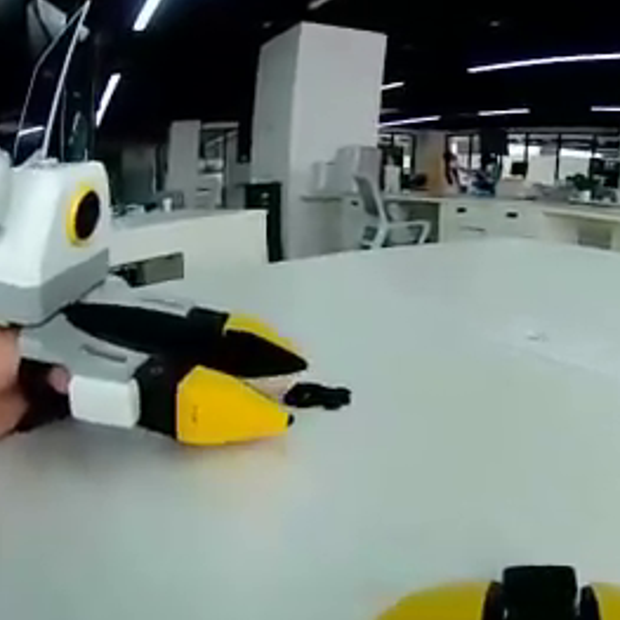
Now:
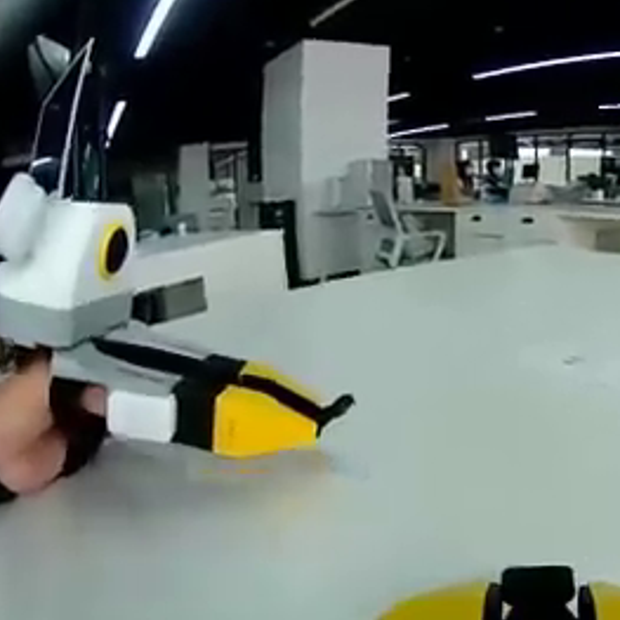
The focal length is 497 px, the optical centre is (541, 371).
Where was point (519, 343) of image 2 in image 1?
[499, 325]
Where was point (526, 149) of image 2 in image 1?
[517, 146]
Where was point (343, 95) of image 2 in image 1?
[336, 80]
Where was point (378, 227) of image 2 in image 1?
[362, 214]
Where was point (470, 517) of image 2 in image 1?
[440, 490]
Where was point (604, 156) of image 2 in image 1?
[594, 158]
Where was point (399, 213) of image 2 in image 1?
[384, 201]
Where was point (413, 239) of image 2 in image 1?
[397, 228]
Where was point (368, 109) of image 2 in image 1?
[361, 96]
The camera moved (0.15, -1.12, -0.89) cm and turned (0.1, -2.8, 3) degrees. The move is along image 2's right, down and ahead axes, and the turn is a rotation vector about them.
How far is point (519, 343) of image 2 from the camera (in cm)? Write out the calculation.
Same point in image 1: (499, 325)
Lens distortion: small
Without the rotation = (499, 325) rotated by (-0.1, 2.8, -3) degrees = (521, 328)
Parallax in y = 328 − 343 = -15 px
Pixels from centre = 328 − 371 = -43 px
Depth = (focal length × move down − pixels from centre × move ahead) / parallax = (497 × (-1.12) − (-43) × (-0.89)) / (-15) = (-556.64 − 38.27) / (-15) = -594.91 / (-15) = 39.7 cm
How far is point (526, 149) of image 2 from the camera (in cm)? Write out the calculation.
Same point in image 1: (517, 146)
Lens distortion: too large to triangulate
Depth ≈ 475.5 cm
